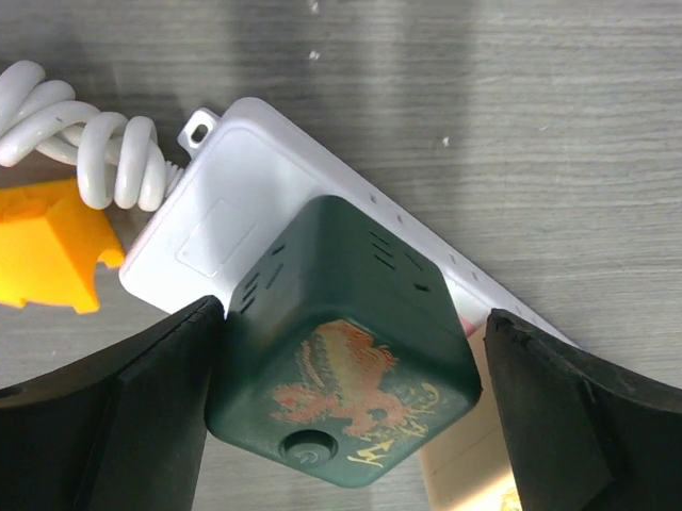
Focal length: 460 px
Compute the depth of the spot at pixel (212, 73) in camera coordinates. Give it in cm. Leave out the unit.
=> 15.5
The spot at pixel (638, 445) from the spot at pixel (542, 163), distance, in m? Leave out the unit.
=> 0.132
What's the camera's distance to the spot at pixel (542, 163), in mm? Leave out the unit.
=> 175
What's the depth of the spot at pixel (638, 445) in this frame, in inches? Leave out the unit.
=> 2.5
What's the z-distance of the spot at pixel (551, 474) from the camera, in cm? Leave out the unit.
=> 9.4
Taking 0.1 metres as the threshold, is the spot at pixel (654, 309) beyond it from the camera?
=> Yes.
